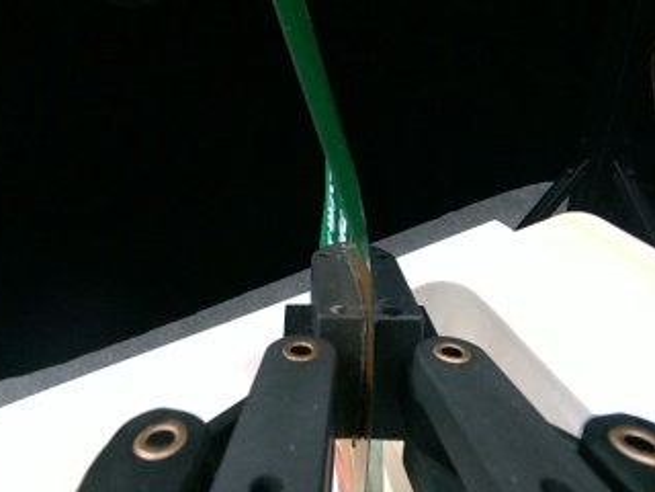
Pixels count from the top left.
Input: Depth of the spot at [574, 206] from the viewer? I need it in inches. Leave out the unit.
Output: 50.9
Input: Quick check: how far is the spot at [260, 214] from the spot at [240, 175]? I need it in inches. Leave out the unit.
Output: 4.2
Input: How far does the camera sit from the spot at [580, 197]? I need it in inches. Leave out the unit.
Output: 50.0
Input: Can you tell if the spot at [1, 83] is closer to the camera than the spot at [263, 169]?
Output: yes
Input: The spot at [260, 214] is how far from the camera? I need it in inches. Leave out the unit.
Output: 38.1
Input: Distance of the spot at [240, 175] from the lens? I need it in inches. Leave out the unit.
Output: 35.4
Input: How far do you reckon the spot at [580, 197] is from the spot at [574, 206]? I need it in inches. Leave out the unit.
Output: 1.2
